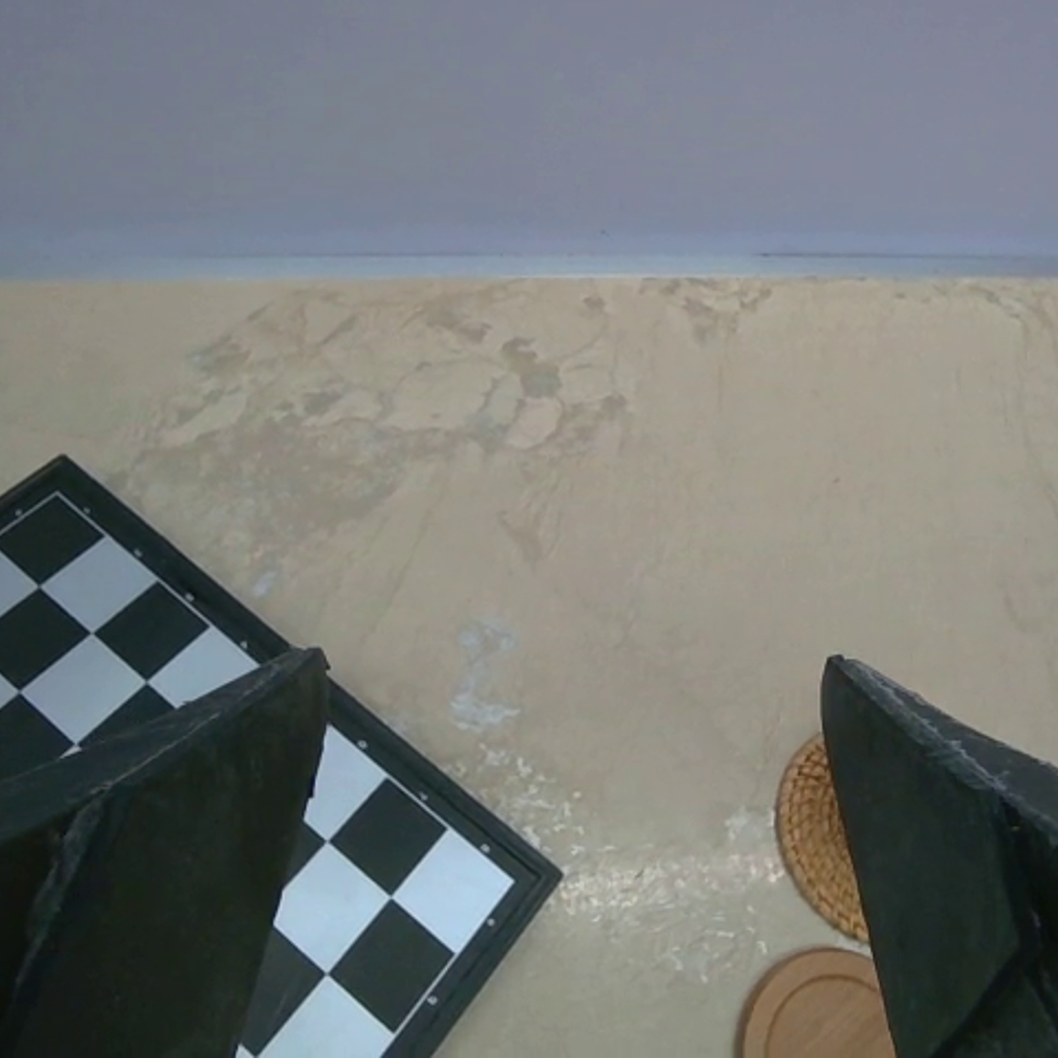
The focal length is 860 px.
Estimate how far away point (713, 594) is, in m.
0.466
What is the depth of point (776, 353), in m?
0.560
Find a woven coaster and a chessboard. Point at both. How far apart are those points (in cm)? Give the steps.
Woven coaster: at (810, 816), depth ~ 41.1 cm
Chessboard: at (60, 627), depth ~ 37.8 cm
Difference in the image plane ~ 35.2 cm
Depth difference = 41.1 - 37.8 = 3.3 cm
Straight-line distance = sqrt(difference in the image plane**2 + depth difference**2) = sqrt(35.2**2 + 3.3**2) = 35.4 cm
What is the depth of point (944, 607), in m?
0.487
